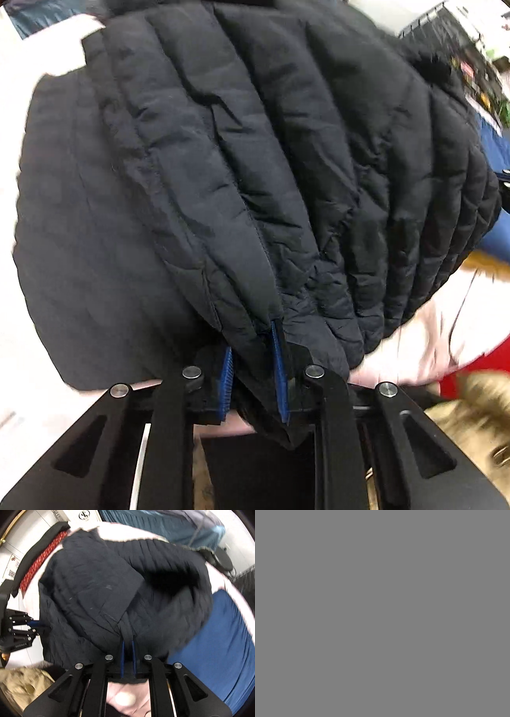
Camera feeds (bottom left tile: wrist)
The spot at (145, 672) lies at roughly 2.4 in from the camera.
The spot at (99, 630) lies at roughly 5.2 in from the camera.
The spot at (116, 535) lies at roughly 12.9 in from the camera.
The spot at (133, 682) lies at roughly 4.0 in from the camera.
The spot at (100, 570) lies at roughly 5.4 in from the camera.
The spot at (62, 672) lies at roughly 5.5 in from the camera.
